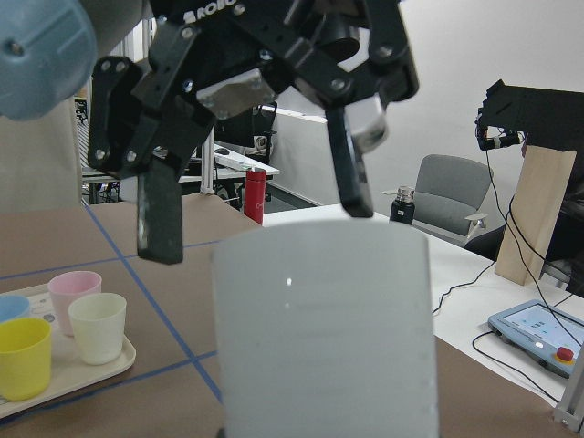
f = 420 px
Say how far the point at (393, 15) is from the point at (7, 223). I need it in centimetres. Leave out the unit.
119.2
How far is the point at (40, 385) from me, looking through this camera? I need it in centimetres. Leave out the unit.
54.3
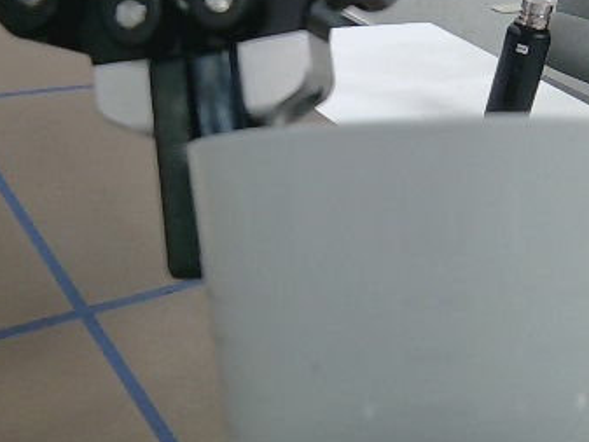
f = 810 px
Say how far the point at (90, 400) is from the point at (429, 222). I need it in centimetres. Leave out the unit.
47.8
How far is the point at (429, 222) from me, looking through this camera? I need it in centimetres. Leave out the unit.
12.7
